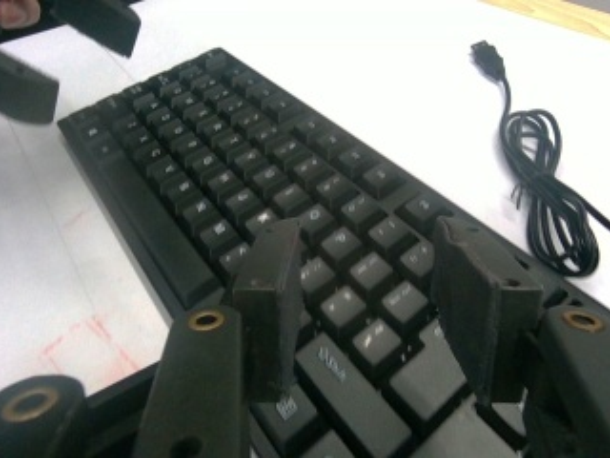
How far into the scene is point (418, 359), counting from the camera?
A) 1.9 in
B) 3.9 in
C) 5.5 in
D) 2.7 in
C) 5.5 in
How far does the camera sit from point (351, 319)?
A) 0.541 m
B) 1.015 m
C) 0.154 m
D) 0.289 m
C) 0.154 m
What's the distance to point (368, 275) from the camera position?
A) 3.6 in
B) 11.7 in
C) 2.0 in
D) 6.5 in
D) 6.5 in
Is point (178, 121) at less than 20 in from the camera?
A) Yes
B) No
A) Yes
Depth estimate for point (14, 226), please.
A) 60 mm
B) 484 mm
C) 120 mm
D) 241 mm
D) 241 mm
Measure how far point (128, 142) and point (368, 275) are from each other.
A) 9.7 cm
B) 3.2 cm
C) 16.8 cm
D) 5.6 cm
C) 16.8 cm
